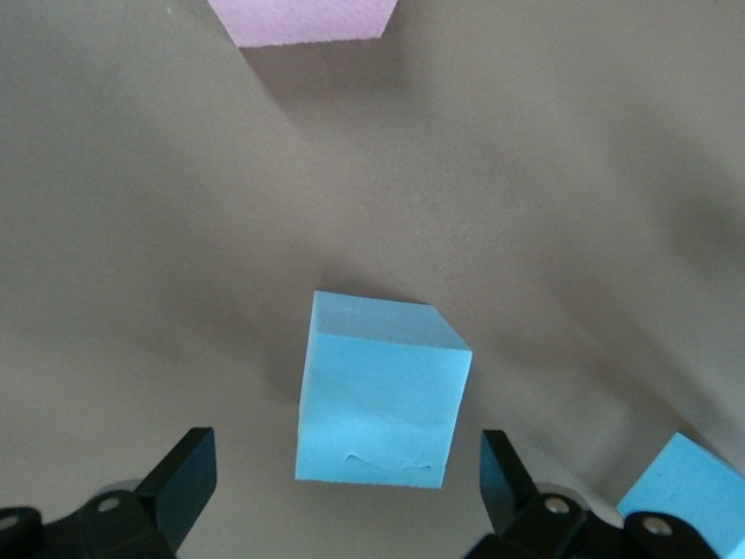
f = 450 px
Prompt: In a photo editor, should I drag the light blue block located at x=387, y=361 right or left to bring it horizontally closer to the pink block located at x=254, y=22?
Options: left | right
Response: left

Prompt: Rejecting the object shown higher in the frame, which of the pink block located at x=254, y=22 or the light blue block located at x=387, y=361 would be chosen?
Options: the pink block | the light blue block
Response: the light blue block

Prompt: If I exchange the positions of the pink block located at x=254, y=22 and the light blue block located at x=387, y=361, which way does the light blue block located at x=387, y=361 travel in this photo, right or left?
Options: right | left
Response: left

